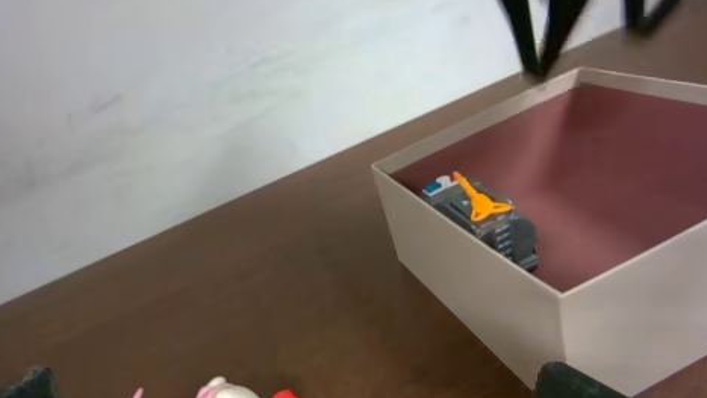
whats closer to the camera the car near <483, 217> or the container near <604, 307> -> the container
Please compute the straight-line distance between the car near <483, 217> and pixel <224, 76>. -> 37.7 cm
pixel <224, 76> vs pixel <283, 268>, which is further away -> pixel <224, 76>
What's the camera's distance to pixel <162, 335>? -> 41.9 cm
